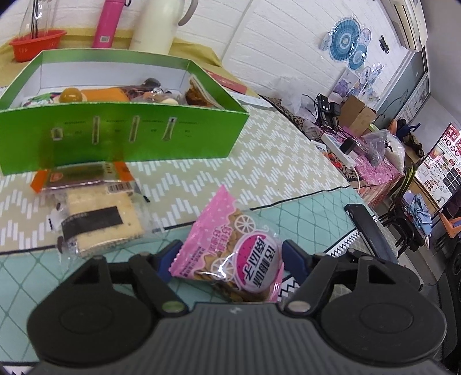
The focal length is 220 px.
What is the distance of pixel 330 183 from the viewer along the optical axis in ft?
1.222

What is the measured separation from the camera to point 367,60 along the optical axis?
113.7 cm

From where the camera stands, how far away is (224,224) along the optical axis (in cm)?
14.2

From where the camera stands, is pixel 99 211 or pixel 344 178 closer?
pixel 99 211

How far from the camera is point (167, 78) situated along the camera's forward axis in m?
0.340

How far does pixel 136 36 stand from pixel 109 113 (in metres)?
0.528

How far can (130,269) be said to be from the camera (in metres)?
0.081

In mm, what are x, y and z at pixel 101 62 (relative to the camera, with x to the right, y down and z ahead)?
(-218, -208, 247)

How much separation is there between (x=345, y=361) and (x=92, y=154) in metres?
0.223

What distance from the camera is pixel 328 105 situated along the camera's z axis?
41.48 inches

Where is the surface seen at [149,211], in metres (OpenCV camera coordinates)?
(-0.076, 0.017, 0.175)

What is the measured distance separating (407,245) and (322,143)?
1.091 meters

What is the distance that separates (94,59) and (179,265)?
338 mm

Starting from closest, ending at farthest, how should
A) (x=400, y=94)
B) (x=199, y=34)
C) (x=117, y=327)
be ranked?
1. (x=117, y=327)
2. (x=199, y=34)
3. (x=400, y=94)

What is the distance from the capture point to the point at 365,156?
1.120 metres

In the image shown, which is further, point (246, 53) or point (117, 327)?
point (246, 53)

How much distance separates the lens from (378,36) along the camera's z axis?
966 millimetres
